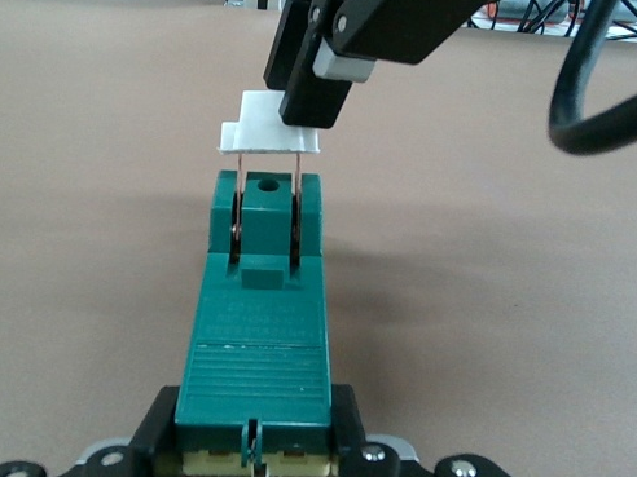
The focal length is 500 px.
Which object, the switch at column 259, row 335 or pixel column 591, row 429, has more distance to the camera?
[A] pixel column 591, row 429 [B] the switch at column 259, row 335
A
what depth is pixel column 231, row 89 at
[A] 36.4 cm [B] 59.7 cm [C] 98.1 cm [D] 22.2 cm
A
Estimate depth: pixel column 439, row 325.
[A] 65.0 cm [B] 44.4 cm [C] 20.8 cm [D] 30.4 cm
C
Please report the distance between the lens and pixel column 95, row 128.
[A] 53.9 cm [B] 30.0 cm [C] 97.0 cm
B
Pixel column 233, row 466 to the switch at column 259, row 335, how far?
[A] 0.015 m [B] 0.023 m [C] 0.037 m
C
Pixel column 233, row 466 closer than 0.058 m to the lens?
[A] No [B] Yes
A
